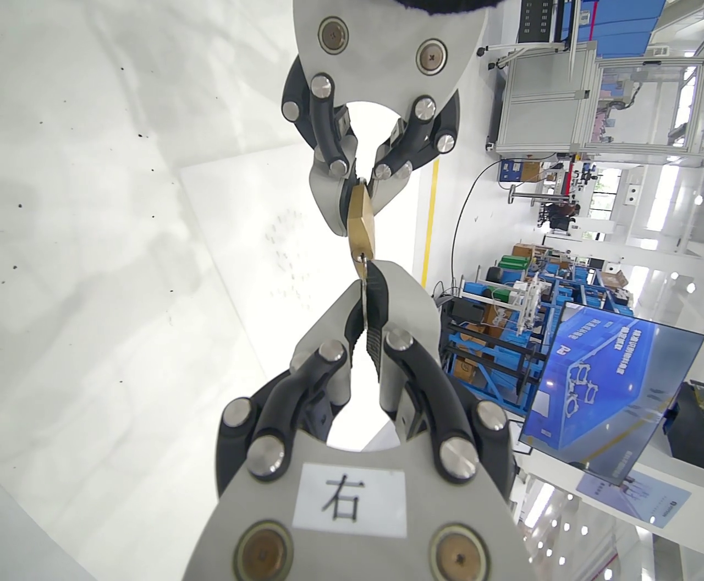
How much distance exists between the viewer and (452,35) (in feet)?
0.341

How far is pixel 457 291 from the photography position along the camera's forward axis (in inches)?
122.27

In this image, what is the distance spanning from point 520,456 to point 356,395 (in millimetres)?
3416

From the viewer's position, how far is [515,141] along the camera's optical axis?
2687 mm

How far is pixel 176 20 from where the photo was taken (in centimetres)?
17.8

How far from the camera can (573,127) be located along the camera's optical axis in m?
2.333

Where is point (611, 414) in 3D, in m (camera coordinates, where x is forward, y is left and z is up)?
(1.720, -1.815, -0.970)

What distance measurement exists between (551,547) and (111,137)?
8.646 m

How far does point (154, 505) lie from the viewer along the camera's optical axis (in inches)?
10.31

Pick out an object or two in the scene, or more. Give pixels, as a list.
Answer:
- key (363, 299)
- padlock (361, 226)

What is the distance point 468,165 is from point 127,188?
9.408 feet

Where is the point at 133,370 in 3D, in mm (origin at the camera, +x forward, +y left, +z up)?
(223, 204, -84)

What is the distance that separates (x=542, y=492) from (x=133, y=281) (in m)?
7.371

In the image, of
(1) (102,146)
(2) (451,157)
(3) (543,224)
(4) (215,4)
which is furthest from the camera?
(3) (543,224)

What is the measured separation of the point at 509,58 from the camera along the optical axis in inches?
91.75

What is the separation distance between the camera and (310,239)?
32.9cm

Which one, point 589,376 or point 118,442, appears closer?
point 118,442

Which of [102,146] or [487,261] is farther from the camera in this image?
[487,261]
